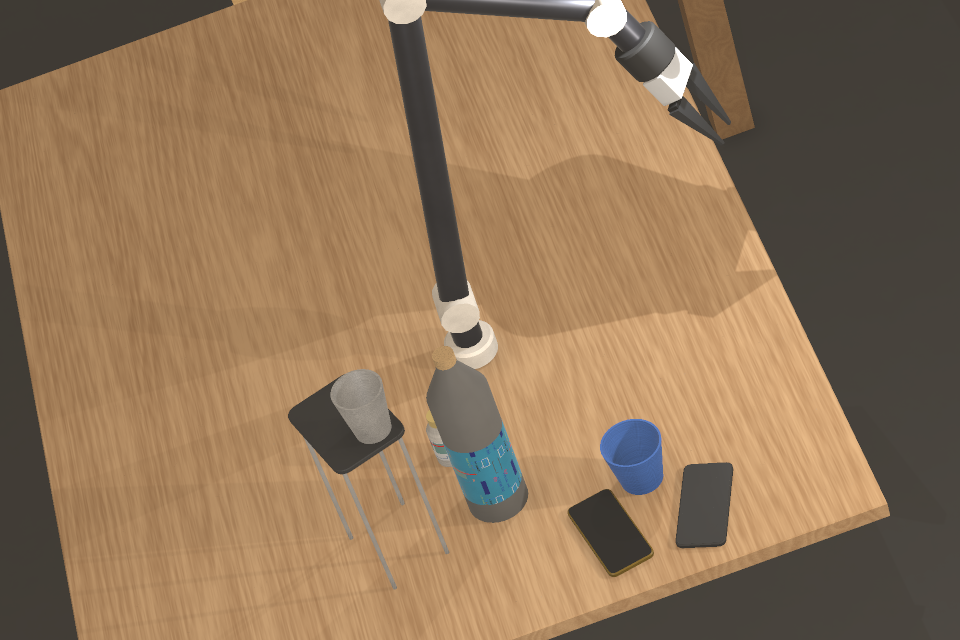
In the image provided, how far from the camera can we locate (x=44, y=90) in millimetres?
4919

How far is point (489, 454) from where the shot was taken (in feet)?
12.76

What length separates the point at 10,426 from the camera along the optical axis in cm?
546.4

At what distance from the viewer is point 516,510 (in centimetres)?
398.4

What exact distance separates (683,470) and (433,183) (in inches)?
21.03

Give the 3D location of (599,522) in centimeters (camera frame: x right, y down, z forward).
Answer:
(16.7, 28.2, 392.9)

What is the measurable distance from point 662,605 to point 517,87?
91.3cm

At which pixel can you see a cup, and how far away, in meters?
[363,405], 3.788 meters

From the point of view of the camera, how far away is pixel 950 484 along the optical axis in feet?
15.73

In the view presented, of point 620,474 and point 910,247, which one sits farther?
point 910,247

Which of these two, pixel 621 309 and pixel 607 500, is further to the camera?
pixel 621 309

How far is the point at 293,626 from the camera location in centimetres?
395.0

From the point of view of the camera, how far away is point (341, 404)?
3757 mm

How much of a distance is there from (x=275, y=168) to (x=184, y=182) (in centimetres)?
15.8

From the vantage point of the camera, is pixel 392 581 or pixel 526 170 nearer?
pixel 392 581

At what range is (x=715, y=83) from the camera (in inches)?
212.87

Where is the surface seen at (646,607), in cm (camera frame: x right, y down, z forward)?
(28.2, 48.7, 477.7)

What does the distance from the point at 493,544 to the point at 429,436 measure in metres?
0.19
